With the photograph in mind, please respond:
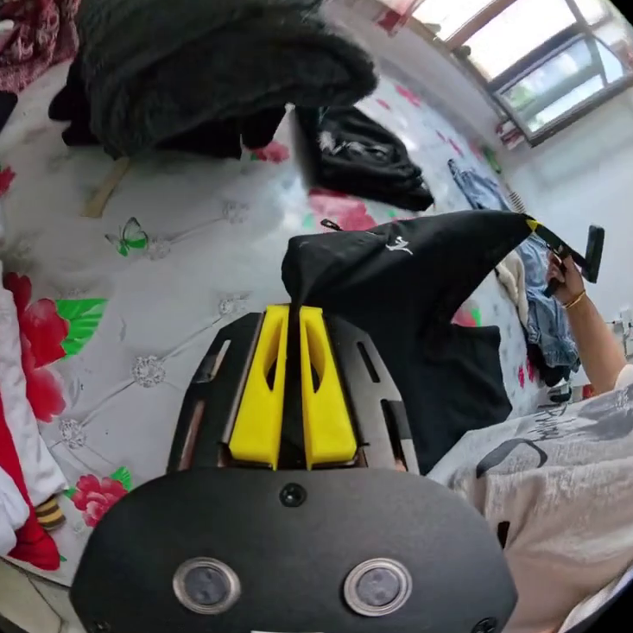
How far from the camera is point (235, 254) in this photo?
0.918 feet

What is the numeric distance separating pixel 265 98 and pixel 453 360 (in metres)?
0.499

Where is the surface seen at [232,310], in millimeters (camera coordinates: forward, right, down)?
(264, -94, -7)

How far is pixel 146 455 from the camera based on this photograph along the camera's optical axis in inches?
7.17

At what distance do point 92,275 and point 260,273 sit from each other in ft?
0.650

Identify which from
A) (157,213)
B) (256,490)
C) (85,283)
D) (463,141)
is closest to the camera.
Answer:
(256,490)

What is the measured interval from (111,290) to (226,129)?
26.2cm

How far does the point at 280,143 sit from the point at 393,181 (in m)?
0.232

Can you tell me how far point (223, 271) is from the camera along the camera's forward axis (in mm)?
267

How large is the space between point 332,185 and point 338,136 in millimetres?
110

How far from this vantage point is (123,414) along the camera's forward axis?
0.181 m

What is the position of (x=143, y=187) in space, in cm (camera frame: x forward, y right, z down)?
(23.4, -21.8, -16.4)

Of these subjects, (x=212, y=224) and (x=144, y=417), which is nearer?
(x=144, y=417)

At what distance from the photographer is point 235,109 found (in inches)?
7.35

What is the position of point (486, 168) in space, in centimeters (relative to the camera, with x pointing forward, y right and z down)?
(124.4, 118.5, -98.0)

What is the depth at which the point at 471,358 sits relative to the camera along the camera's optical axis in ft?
1.529

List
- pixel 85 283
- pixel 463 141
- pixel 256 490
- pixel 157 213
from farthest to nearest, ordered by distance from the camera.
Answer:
1. pixel 463 141
2. pixel 157 213
3. pixel 85 283
4. pixel 256 490

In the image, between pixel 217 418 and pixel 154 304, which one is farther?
pixel 154 304

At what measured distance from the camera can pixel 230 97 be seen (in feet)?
0.539

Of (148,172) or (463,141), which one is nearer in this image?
(148,172)

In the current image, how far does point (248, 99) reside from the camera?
0.178 metres

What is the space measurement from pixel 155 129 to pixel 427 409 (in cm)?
50.9

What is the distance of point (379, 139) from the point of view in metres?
0.434
